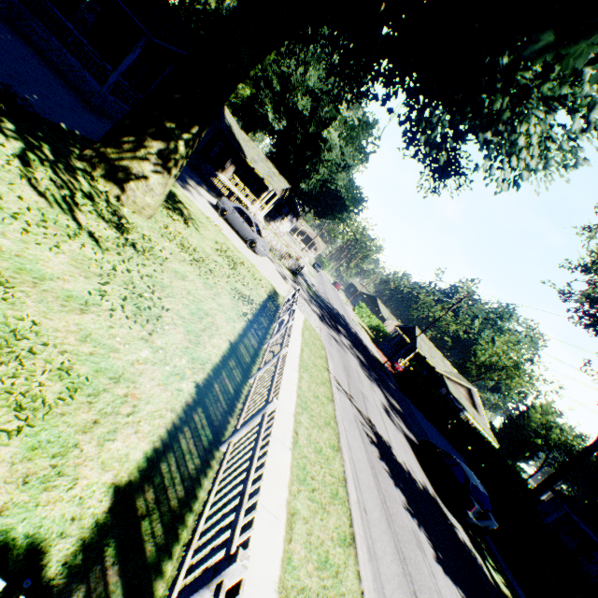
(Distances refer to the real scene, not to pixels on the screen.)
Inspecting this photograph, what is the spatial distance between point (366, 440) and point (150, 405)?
914 centimetres

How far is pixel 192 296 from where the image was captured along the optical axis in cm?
852

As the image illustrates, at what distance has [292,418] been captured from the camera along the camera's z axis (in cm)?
777

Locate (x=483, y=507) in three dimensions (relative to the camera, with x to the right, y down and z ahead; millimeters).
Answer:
(8130, 9200, 13172)

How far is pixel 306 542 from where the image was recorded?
498cm

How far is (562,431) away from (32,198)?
87.4m

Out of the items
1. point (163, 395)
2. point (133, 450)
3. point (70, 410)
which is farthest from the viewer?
point (163, 395)

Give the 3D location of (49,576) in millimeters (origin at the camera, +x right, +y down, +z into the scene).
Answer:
(-2106, 2344, 2529)

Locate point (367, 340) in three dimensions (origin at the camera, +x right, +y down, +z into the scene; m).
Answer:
(9.57, 5.79, 41.66)

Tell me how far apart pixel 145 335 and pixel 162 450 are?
2.29 metres

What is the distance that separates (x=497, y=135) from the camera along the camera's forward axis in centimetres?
789

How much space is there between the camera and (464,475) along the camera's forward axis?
556 inches

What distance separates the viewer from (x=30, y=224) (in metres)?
5.33

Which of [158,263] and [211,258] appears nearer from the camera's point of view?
[158,263]

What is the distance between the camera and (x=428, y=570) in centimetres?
782

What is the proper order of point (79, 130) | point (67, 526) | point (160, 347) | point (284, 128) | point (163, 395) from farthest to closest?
point (284, 128) > point (79, 130) > point (160, 347) > point (163, 395) > point (67, 526)

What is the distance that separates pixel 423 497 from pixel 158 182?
49.6ft

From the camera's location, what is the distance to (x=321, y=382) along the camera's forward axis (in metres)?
11.8

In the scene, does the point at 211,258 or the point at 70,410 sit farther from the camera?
the point at 211,258

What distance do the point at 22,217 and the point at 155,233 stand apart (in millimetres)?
4383

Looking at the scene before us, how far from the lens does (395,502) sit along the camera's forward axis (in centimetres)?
934

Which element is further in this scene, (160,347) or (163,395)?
(160,347)

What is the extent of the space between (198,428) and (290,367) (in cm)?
537
